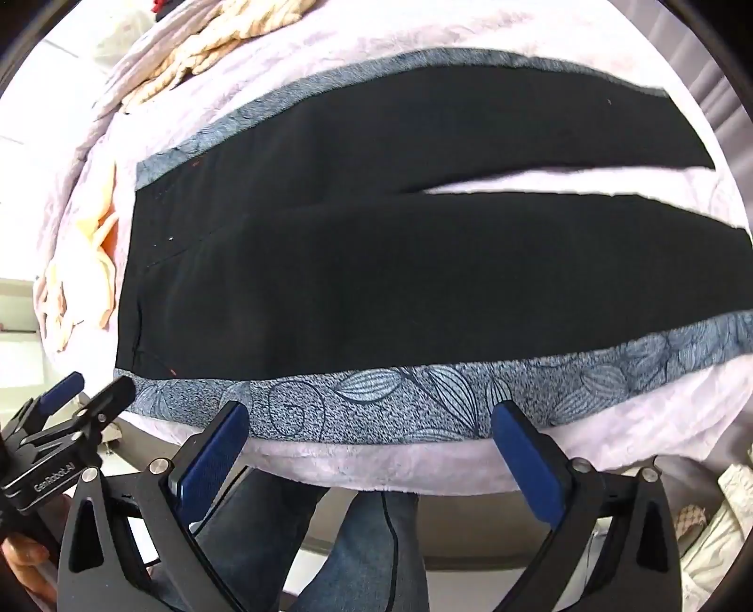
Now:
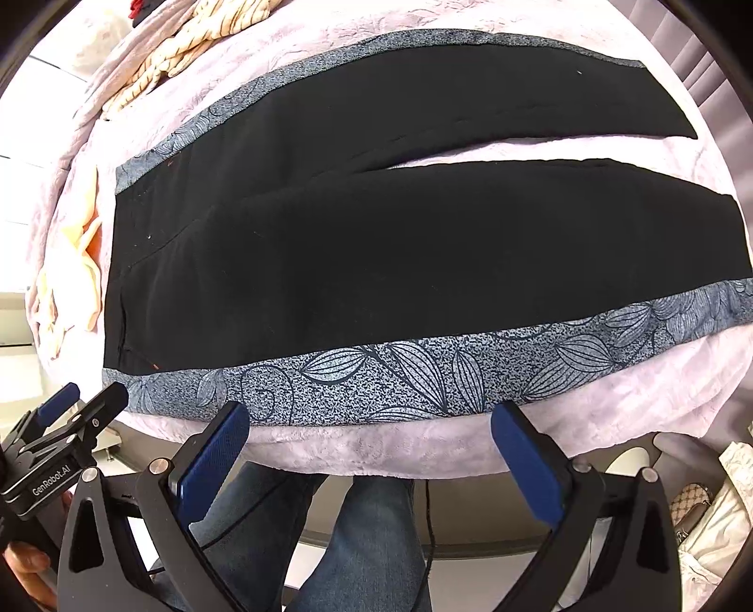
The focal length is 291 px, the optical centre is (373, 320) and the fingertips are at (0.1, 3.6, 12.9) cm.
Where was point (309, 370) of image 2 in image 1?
[343, 389]
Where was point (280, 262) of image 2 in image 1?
[316, 278]
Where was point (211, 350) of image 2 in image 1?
[234, 360]
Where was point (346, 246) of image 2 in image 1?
[386, 267]
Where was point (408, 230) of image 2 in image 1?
[450, 257]
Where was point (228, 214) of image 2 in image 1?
[265, 224]
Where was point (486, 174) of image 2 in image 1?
[527, 205]
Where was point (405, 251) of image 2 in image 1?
[446, 276]
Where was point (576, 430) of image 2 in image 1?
[591, 452]
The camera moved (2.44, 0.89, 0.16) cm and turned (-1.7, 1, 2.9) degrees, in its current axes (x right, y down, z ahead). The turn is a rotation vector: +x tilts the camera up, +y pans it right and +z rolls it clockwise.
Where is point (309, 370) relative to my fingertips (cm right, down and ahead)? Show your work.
Match in image 1: (343, 389)
Lens distortion: small
Without the rotation = (343, 389) rotated by (1.7, -1, -2.9) degrees = (341, 382)
Shift in x = 341 - 309 = 32 px
Pixels from centre = 341 - 373 = -32 px
Depth = (focal length × move right - pixels from centre × move ahead) / shift = (291 × 2.44 - (-32) × 0.16) / 32 = (710.04 - (-5.12)) / 32 = 715.16 / 32 = 22.3 cm
Right of the camera ≈ -5.0 cm
Down from the camera ≈ 4.0 cm
From the fingertips = (right, down, depth) - fingertips = (-5.0, 4.0, 22.3) - (0.1, 3.6, 12.9) = (-5.1, 0.4, 9.4) cm
Between the fingers? no
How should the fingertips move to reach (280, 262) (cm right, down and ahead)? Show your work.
Match in image 1: (316, 278)
Lens distortion: too large to triangulate
Depth by eye ≈ 21.2 cm
Right of the camera ≈ -7.1 cm
Down from the camera ≈ -4.4 cm
From the fingertips = (right, down, depth) - fingertips = (-7.1, -4.4, 21.2) - (0.1, 3.6, 12.9) = (-7.2, -8.0, 8.3) cm
Between the fingers? no
